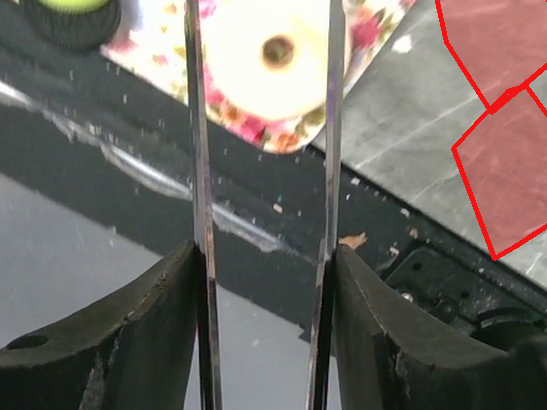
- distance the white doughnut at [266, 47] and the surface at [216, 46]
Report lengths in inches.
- The white doughnut at [266, 47] and the surface at [216, 46] are 0.9 in apart.
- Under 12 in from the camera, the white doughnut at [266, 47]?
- Yes.
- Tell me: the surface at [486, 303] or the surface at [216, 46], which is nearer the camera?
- Between the surface at [216, 46] and the surface at [486, 303], the nearer to the camera turns out to be the surface at [216, 46].
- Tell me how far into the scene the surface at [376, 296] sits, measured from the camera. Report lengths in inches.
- The distance between the lens and the surface at [376, 296] is 3.9 in.
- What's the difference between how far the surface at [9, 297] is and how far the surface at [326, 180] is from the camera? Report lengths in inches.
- The surface at [9, 297] is more remote from the camera than the surface at [326, 180] by 2.3 in.
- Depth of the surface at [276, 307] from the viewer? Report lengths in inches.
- Judging by eye, the surface at [276, 307] is 13.4 in from the camera.
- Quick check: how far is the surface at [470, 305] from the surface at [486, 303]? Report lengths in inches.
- The real-world distance between the surface at [470, 305] and the surface at [486, 303] is approximately 0.4 in.
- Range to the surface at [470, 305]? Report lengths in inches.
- The surface at [470, 305] is at a depth of 12.8 in.
